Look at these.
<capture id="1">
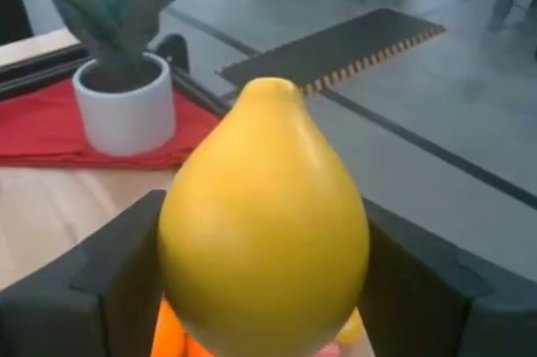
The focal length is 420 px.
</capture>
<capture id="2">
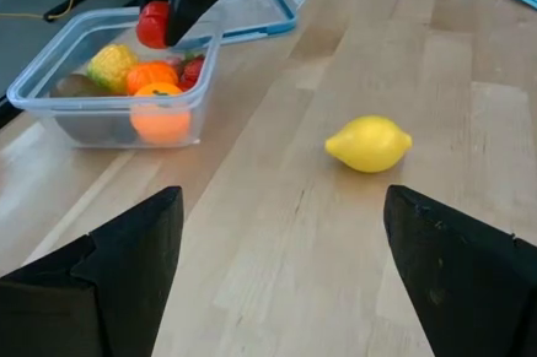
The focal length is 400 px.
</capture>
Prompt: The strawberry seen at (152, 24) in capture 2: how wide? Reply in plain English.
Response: 0.028 meters or so.

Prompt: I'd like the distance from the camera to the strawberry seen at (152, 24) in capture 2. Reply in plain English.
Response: Roughly 0.373 meters.

